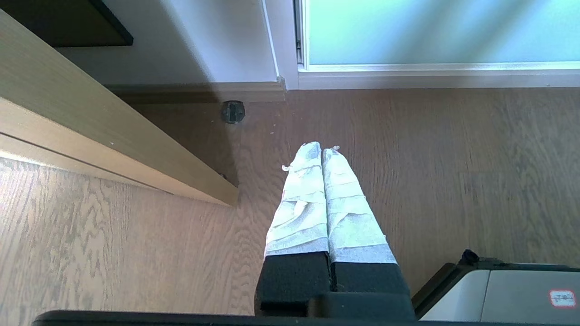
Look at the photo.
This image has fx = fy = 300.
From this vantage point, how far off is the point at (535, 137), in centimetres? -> The depth is 71 centimetres.
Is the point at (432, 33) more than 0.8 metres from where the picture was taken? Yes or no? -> no
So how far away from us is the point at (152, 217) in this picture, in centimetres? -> 71 centimetres.
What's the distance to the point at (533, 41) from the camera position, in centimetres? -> 61 centimetres.
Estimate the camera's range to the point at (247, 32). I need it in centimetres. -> Maybe 54 centimetres.
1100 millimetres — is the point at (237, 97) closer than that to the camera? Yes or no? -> yes
